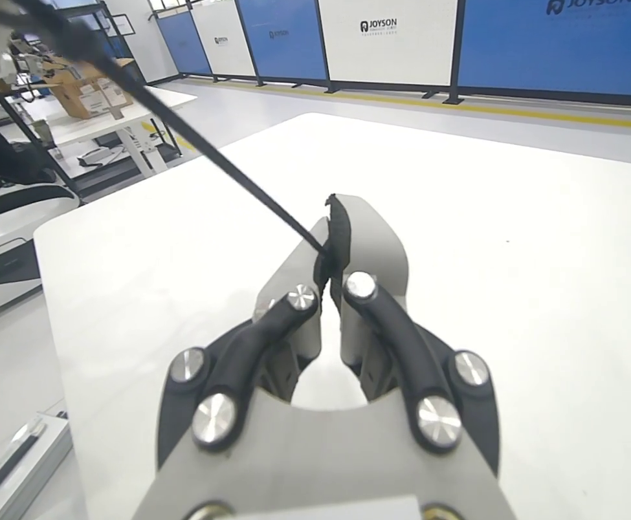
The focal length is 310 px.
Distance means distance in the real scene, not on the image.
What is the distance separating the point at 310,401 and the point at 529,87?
2418 millimetres

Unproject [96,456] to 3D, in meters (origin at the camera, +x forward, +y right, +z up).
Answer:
(0.221, -0.143, -0.128)

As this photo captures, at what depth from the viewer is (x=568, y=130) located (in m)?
1.461

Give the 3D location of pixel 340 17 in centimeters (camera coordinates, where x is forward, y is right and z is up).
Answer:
(223.7, 22.3, 208.8)

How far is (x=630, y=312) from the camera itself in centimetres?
20.8

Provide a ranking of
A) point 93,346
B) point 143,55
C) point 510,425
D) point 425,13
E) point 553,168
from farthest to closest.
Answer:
point 143,55
point 425,13
point 553,168
point 93,346
point 510,425

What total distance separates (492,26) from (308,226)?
2.246 metres

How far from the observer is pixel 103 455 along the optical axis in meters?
0.221

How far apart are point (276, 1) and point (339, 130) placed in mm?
3021

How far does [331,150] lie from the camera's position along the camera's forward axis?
480 mm

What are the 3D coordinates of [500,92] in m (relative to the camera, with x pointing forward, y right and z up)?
(1.844, 1.328, 1.189)

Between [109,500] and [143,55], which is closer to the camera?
[109,500]

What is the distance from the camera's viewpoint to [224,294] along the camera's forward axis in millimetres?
304

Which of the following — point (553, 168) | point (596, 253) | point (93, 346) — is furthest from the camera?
point (553, 168)

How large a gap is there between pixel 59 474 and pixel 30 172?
1832 millimetres

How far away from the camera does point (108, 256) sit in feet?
1.270

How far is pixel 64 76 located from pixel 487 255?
175.5 cm

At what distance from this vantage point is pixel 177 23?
3643mm

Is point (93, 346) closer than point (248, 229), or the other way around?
point (93, 346)

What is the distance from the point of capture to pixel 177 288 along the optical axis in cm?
32.4

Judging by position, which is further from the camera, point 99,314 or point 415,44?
point 415,44

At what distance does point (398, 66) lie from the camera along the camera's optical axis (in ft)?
7.187

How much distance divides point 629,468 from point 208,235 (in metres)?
0.400
